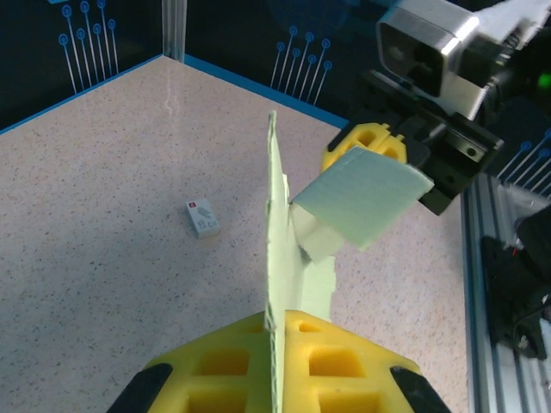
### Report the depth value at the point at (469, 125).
~198 millimetres

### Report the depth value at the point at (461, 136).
~200 millimetres

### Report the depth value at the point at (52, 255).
~376 millimetres

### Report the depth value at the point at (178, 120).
~603 millimetres

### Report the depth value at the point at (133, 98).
~619 millimetres

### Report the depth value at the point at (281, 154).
~602 millimetres

